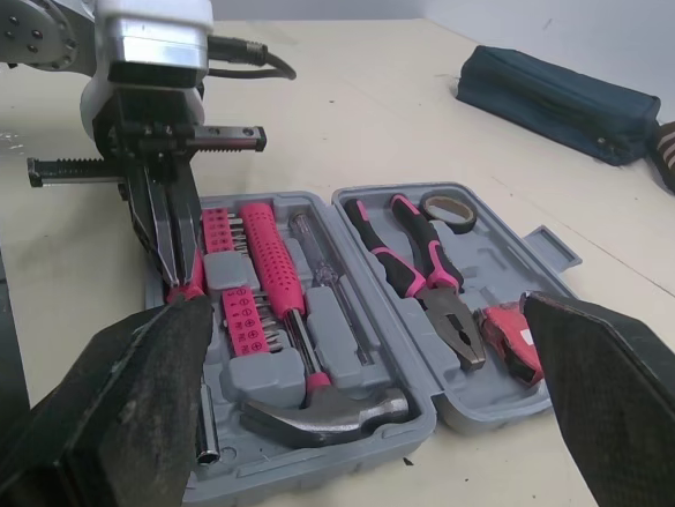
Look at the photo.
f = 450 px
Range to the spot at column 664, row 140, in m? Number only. 0.477
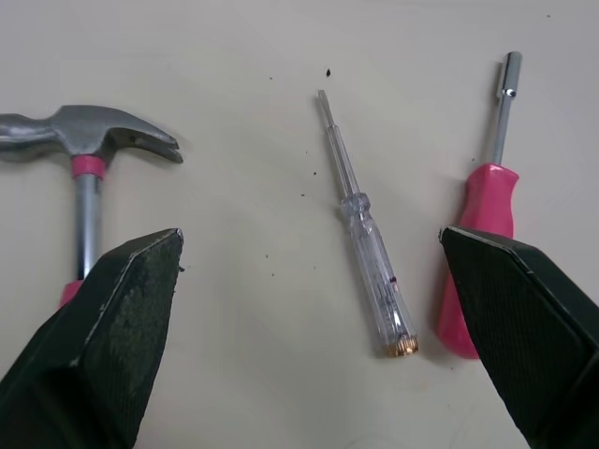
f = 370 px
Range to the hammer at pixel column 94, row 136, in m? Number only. 0.165
